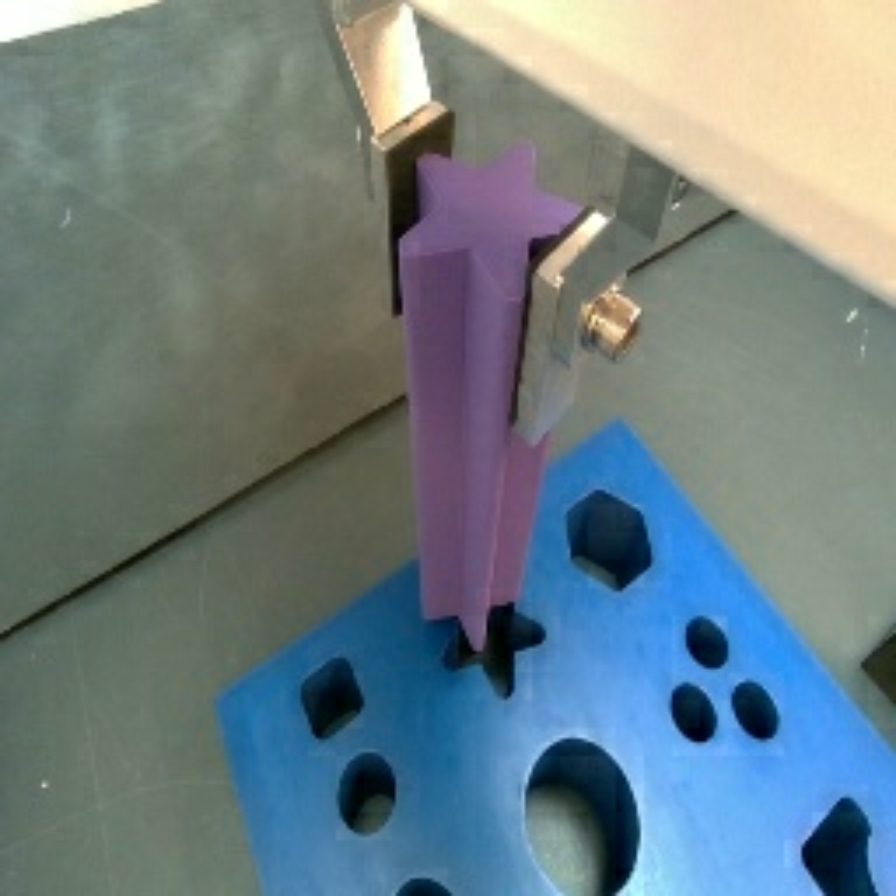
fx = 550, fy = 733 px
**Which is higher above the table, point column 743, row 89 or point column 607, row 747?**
point column 743, row 89

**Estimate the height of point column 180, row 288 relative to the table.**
approx. 8.0 centimeters

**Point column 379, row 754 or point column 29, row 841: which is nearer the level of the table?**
point column 29, row 841

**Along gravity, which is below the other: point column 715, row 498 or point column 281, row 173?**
point column 715, row 498

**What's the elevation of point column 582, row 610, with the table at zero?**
approx. 5.0 centimeters

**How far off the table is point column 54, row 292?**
approx. 9.3 centimeters

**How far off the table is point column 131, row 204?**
approx. 10.9 centimeters

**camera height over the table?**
approx. 27.6 centimeters

